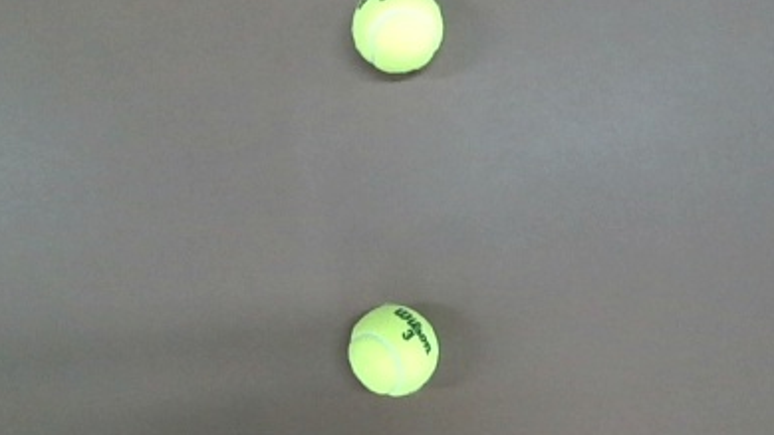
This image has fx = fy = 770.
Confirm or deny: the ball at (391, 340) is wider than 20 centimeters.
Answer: no
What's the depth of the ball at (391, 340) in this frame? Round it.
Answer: 56 centimeters
